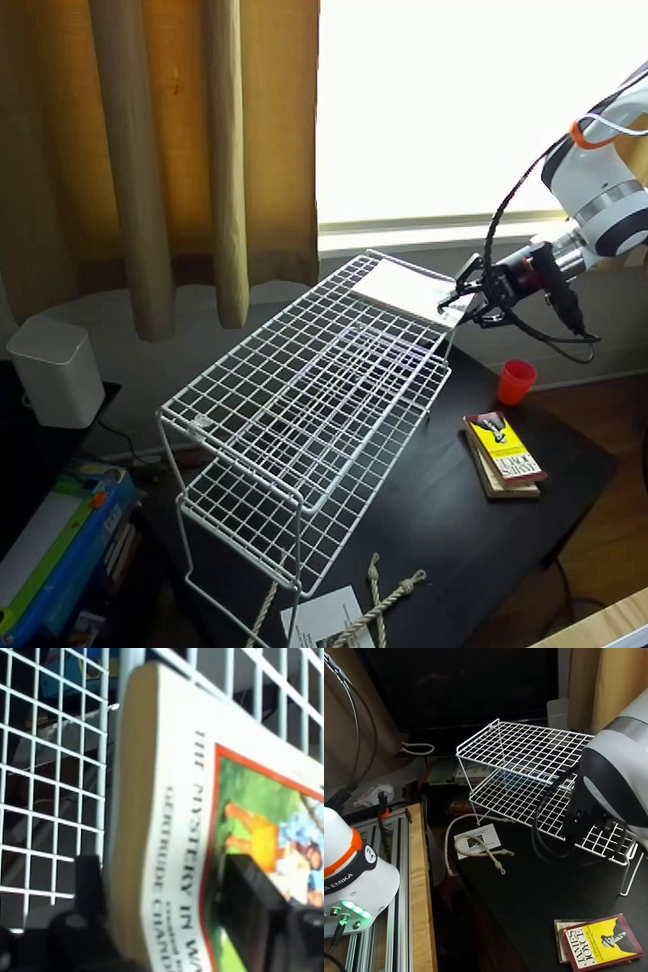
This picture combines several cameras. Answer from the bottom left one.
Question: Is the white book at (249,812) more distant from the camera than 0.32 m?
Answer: no

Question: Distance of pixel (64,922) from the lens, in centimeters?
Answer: 12.2 cm

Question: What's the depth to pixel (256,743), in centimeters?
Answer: 19.8 cm

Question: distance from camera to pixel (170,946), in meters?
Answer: 0.151 m

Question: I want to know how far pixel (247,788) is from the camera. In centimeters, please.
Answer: 19.2 cm

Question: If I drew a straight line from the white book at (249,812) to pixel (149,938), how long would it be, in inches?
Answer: 2.5 in

